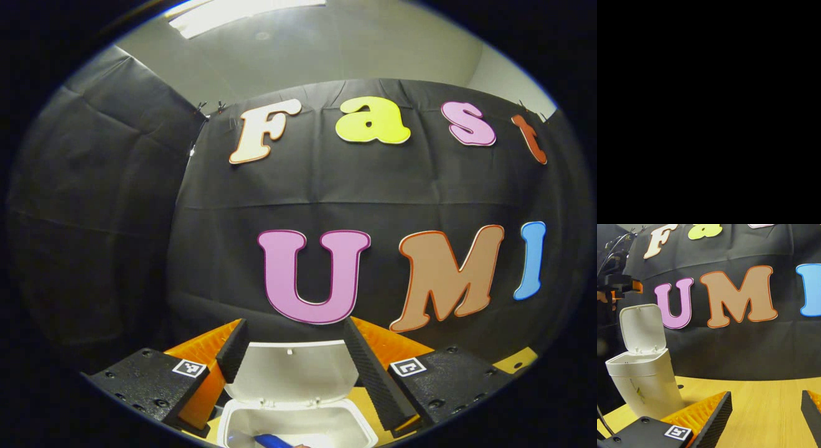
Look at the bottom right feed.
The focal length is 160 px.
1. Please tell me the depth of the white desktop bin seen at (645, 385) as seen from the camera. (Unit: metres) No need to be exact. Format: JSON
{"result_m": 0.42}
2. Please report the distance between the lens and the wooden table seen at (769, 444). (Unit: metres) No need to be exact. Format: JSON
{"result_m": 0.31}
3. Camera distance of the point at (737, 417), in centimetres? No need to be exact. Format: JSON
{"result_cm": 48}
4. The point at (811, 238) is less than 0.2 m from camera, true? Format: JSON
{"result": false}
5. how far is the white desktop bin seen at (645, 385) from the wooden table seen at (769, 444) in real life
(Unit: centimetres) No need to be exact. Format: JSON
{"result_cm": 39}
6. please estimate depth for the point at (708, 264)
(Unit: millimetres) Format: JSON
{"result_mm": 764}
